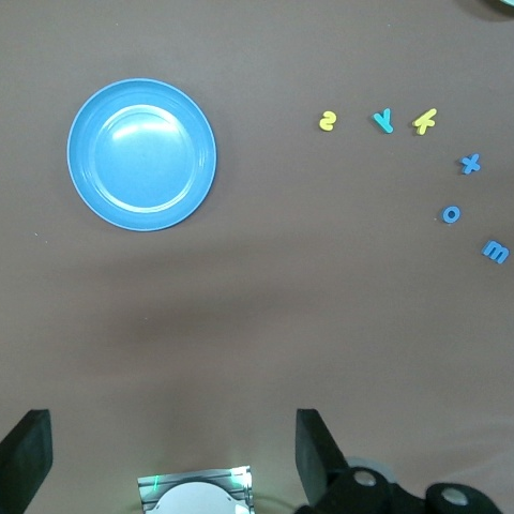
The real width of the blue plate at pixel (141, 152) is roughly 0.20 m.
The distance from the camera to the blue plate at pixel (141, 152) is 0.57 m.
